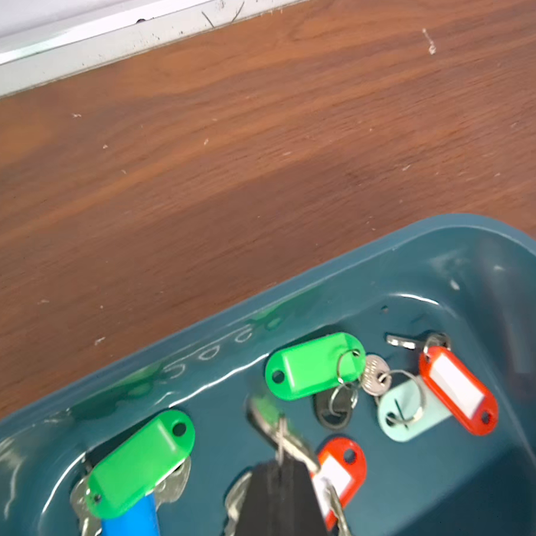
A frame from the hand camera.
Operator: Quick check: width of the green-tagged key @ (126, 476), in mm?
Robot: 21 mm
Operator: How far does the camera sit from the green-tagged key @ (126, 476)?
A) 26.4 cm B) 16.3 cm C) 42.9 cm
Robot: B
